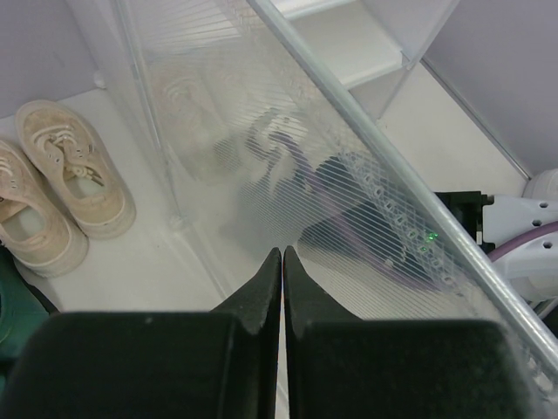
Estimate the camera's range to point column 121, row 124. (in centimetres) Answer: Approx. 58.9 centimetres
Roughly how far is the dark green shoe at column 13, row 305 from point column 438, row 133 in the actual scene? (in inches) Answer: Approx. 29.7 inches
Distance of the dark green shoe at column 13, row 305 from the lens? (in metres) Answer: Approx. 0.377 metres
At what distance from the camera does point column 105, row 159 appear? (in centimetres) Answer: Approx. 51.5 centimetres
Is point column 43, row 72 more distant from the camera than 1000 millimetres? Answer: Nope
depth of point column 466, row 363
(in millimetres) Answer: Approx. 31 millimetres
